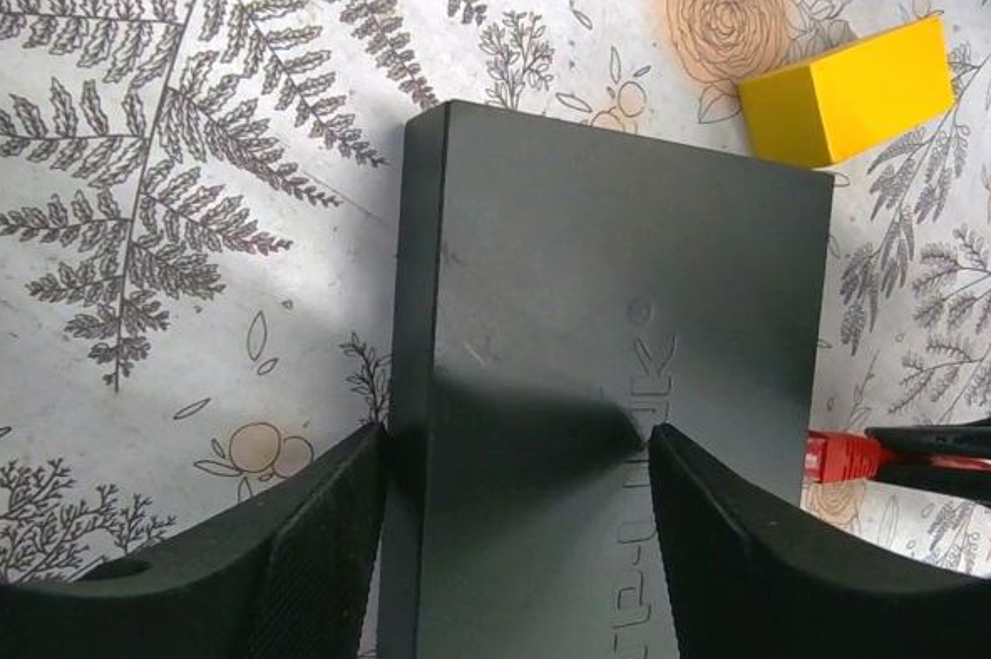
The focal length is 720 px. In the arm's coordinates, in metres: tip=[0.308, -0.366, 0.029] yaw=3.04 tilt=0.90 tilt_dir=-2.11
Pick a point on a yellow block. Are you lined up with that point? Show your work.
Yellow block: at (851, 97)
Spot straight below the gripper: (522, 431)
Error right in the picture ≈ 0.083 m
Error up in the picture ≈ 0.076 m
Picture right, in the arm's axes = (cos(yaw), sin(yaw)) = (cos(3.04), sin(3.04)) = (-0.995, 0.101)
Picture up, in the arm's axes = (-sin(yaw), cos(yaw)) = (-0.101, -0.995)
Move = error right × picture right + error up × picture up = 0.083 × (-0.995, 0.101) + 0.076 × (-0.101, -0.995) = (-0.090, -0.067) m
Target = tip + move = (0.308, -0.366) + (-0.090, -0.067) = (0.218, -0.433) m
Length of the move = √((-0.090)² + (-0.067)²) = 0.112 m
Lined up (within 0.02 m)? 0.112 ≥ 0.02, so no
